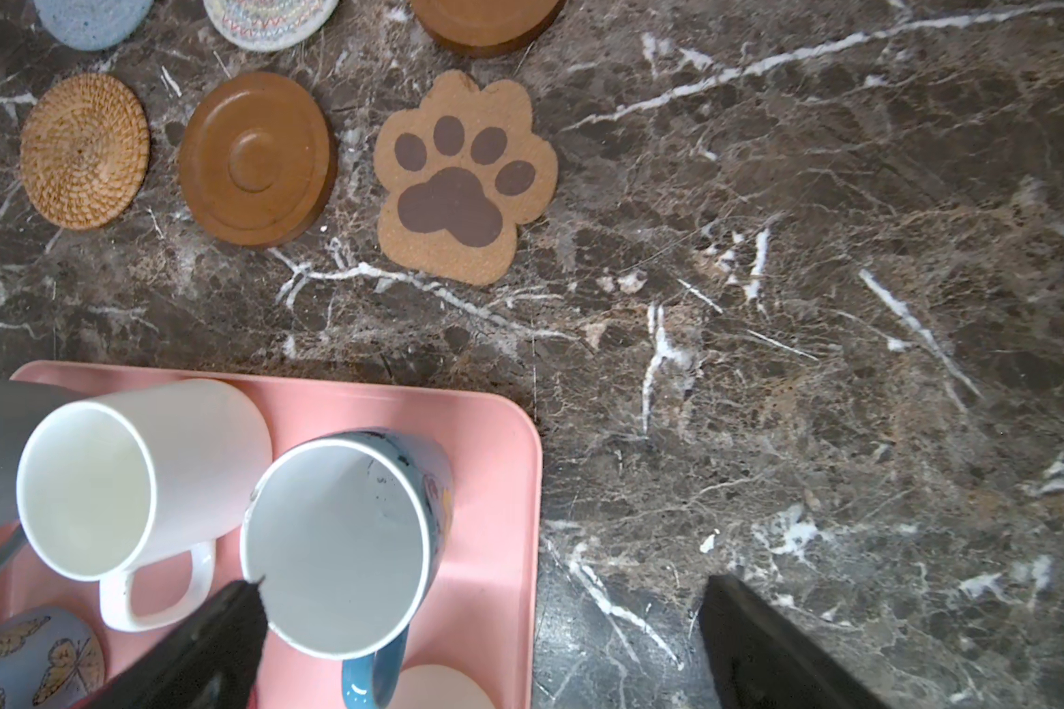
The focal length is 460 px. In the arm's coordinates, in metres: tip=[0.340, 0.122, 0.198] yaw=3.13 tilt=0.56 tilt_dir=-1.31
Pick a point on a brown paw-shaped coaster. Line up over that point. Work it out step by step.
Brown paw-shaped coaster: pixel (463, 162)
Going straight down, the gripper lands at: (529, 455)
Error right in the picture ≈ -0.039 m
Error up in the picture ≈ 0.169 m
Picture right, in the arm's axes = (cos(yaw), sin(yaw)) = (cos(3.13), sin(3.13)) = (-1.000, 0.012)
Picture up, in the arm's axes = (-sin(yaw), cos(yaw)) = (-0.012, -1.000)
Move = error right × picture right + error up × picture up = -0.039 × (-1.000, 0.012) + 0.169 × (-0.012, -1.000) = (0.037, -0.169) m
New position = tip + move = (0.340, 0.122) + (0.037, -0.169) = (0.377, -0.047) m
Distance to move = √(0.037² + (-0.169)²) = 0.173 m
Lined up to begin with (within 0.02 m)? 0.173 ≥ 0.02, so no
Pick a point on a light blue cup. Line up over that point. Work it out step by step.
Light blue cup: pixel (349, 511)
Going straight down, the gripper lands at: (529, 455)
Error right in the picture ≈ -0.098 m
Error up in the picture ≈ -0.026 m
Picture right, in the arm's axes = (cos(yaw), sin(yaw)) = (cos(3.13), sin(3.13)) = (-1.000, 0.012)
Picture up, in the arm's axes = (-sin(yaw), cos(yaw)) = (-0.012, -1.000)
Move = error right × picture right + error up × picture up = -0.098 × (-1.000, 0.012) + (-0.026) × (-0.012, -1.000) = (0.098, 0.025) m
New position = tip + move = (0.340, 0.122) + (0.098, 0.025) = (0.438, 0.147) m
Distance to move = √(0.098² + 0.025²) = 0.101 m
Lined up to begin with (within 0.02 m)? 0.101 ≥ 0.02, so no
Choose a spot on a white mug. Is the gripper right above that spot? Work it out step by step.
White mug: pixel (108, 477)
Going straight down, the gripper lands at: (529, 455)
Error right in the picture ≈ -0.231 m
Error up in the picture ≈ -0.009 m
Picture right, in the arm's axes = (cos(yaw), sin(yaw)) = (cos(3.13), sin(3.13)) = (-1.000, 0.012)
Picture up, in the arm's axes = (-sin(yaw), cos(yaw)) = (-0.012, -1.000)
Move = error right × picture right + error up × picture up = -0.231 × (-1.000, 0.012) + (-0.009) × (-0.012, -1.000) = (0.231, 0.006) m
New position = tip + move = (0.340, 0.122) + (0.231, 0.006) = (0.571, 0.128) m
Distance to move = √(0.231² + 0.006²) = 0.231 m
Lined up (within 0.02 m)? 0.231 ≥ 0.02, so no
